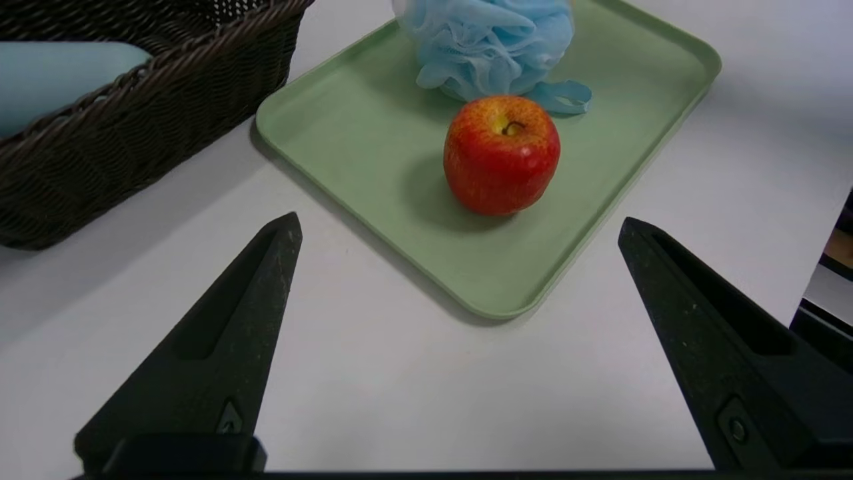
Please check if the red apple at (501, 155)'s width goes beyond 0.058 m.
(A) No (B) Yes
(B)

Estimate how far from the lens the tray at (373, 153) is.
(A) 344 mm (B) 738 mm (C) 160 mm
(A)

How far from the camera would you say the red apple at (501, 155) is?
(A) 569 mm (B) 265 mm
(B)

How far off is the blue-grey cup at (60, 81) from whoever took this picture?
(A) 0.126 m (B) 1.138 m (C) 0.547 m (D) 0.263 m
(D)

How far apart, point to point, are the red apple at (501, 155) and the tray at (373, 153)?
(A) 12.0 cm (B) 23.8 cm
(A)

